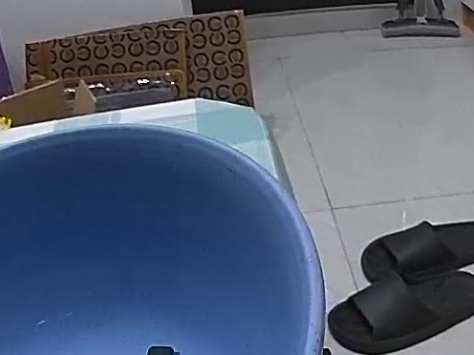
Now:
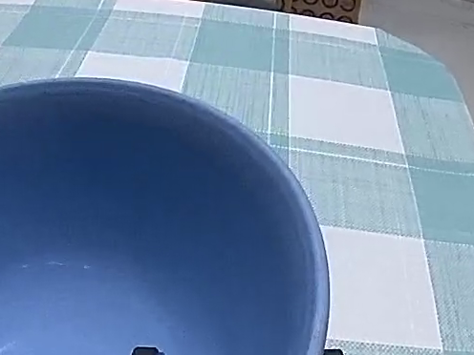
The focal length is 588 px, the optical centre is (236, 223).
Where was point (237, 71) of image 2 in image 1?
hidden
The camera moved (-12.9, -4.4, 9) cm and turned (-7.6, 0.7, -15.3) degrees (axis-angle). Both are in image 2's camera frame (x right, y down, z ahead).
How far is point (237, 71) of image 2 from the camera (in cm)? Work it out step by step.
Same point in image 1: hidden, so can't triangulate
Depth ≈ 41.7 cm
